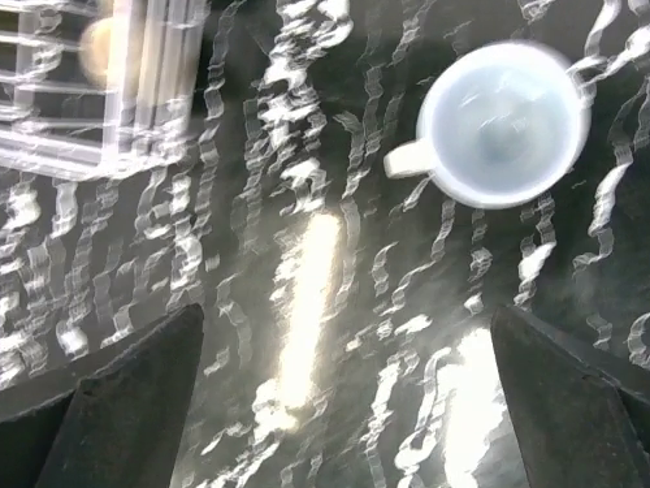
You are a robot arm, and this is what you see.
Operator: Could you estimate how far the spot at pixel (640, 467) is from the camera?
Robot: The camera is 7.1cm from the spot at pixel (640, 467).
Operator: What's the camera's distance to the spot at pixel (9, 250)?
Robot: Its depth is about 52.9cm.
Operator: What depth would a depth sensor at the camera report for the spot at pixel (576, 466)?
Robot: It's roughly 9.2cm from the lens.
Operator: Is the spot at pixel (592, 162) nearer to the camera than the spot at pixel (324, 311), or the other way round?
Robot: The spot at pixel (592, 162) is the nearer one.
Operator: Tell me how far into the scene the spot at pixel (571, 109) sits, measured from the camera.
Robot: It's about 26.2cm away.
